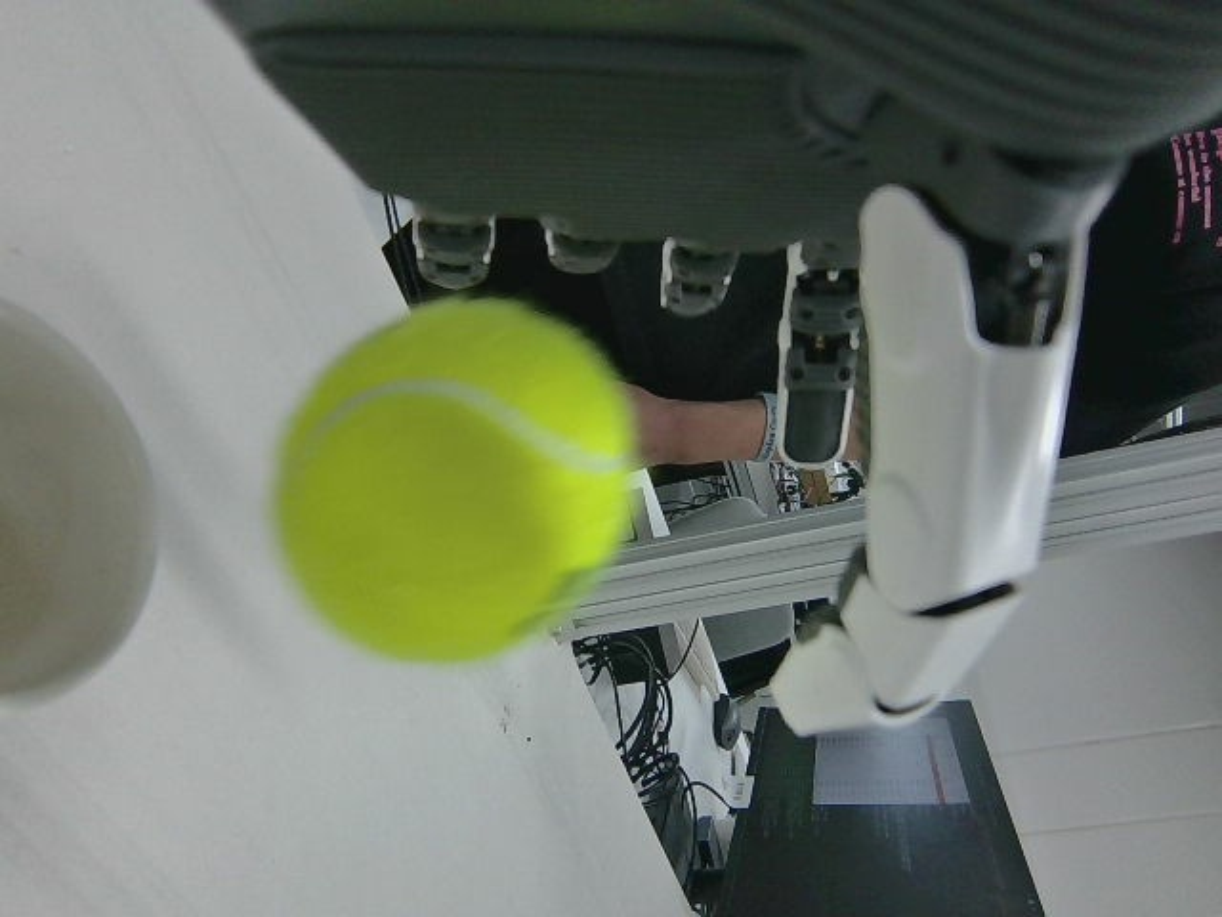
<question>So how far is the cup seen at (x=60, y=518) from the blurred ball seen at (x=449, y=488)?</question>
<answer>The distance of the cup seen at (x=60, y=518) from the blurred ball seen at (x=449, y=488) is about 17.8 cm.</answer>
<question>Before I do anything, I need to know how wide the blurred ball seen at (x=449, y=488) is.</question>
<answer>The breadth of the blurred ball seen at (x=449, y=488) is about 5.7 cm.</answer>
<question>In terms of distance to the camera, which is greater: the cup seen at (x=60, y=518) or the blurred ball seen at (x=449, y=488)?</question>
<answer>Given the cup seen at (x=60, y=518) and the blurred ball seen at (x=449, y=488), the farther one from the lens is the cup.</answer>
